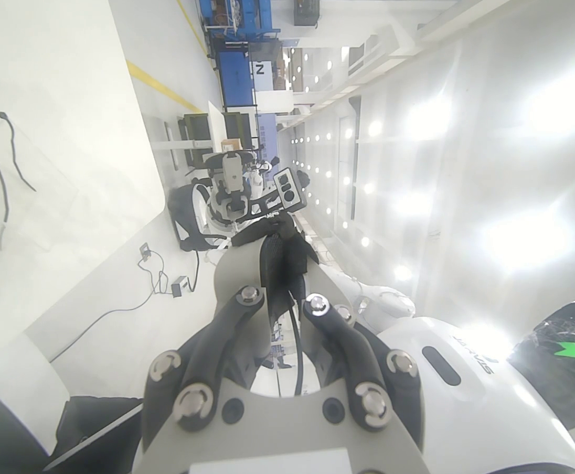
Pixel <170, 335> has a depth from the camera of 2.0m.
Pixel <532, 114> lies at roughly 3.3m from the camera.
Pixel <532, 267> appears at a camera distance of 3.3m.
Measured in 3D, the distance from pixel <447, 147> to pixel <376, 168> is 1.6m.
How much farther pixel <494, 2> is than pixel <360, 377> from the camera: 3.5m.
